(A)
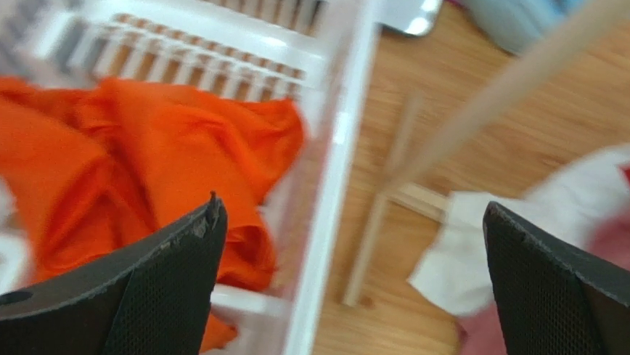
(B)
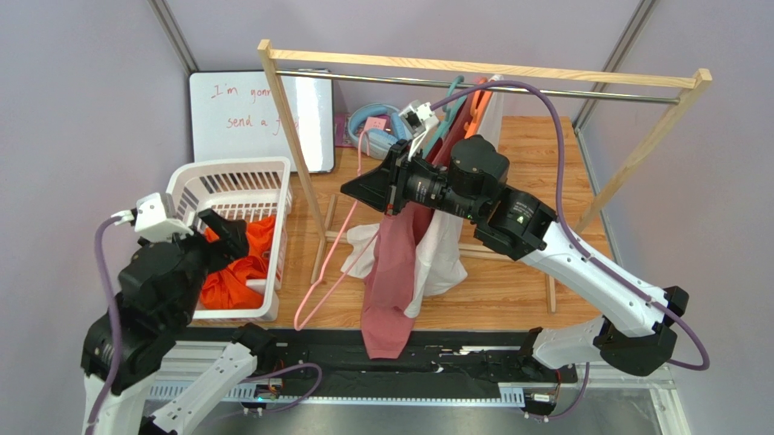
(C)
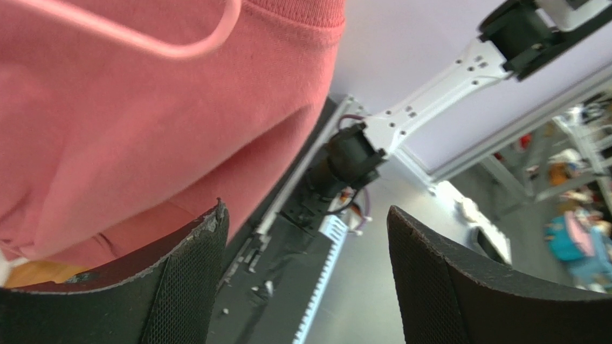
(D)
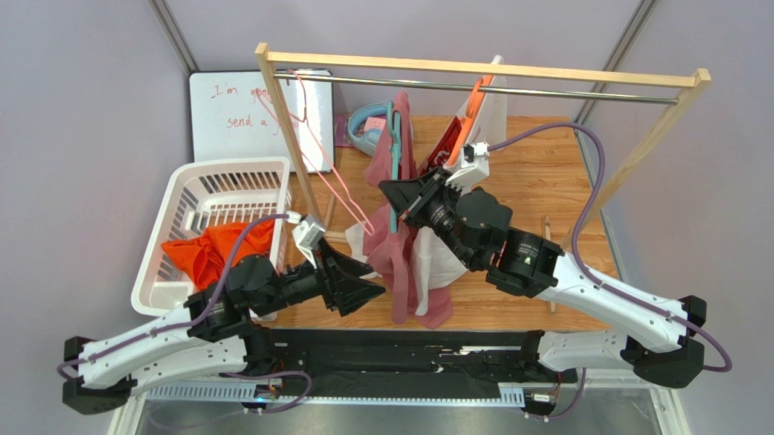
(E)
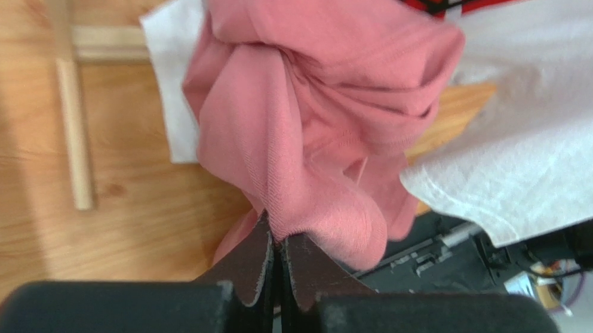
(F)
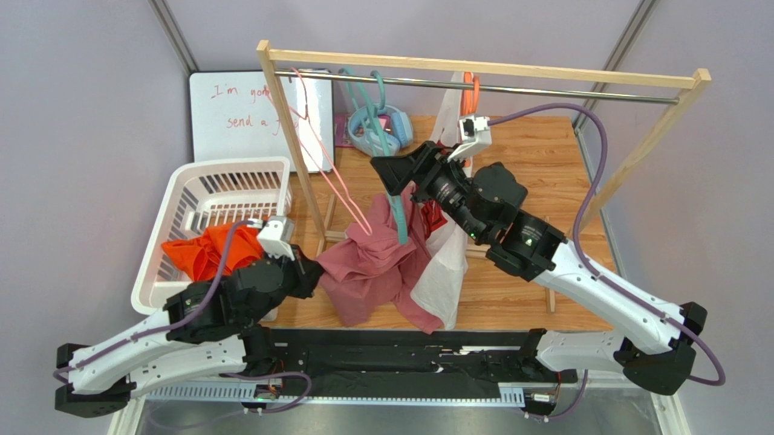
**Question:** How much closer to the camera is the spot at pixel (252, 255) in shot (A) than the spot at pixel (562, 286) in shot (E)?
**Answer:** 17.3 centimeters

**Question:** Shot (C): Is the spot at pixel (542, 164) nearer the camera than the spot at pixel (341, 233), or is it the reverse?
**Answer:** the spot at pixel (341, 233)

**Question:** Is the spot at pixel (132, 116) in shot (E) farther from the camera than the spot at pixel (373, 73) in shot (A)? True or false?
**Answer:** false

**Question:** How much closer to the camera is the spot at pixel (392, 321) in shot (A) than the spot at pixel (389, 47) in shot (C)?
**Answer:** 22.1 centimeters

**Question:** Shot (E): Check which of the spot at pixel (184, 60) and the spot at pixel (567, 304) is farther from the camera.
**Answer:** the spot at pixel (567, 304)

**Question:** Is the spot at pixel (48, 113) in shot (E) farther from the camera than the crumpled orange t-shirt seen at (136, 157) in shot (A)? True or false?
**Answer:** false

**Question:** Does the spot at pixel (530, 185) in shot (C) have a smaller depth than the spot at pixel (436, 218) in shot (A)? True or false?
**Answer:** false

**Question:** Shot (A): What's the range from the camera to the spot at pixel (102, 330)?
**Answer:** approx. 8.2 centimeters

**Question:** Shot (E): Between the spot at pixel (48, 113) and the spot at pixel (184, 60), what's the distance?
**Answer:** approx. 12.3 centimeters

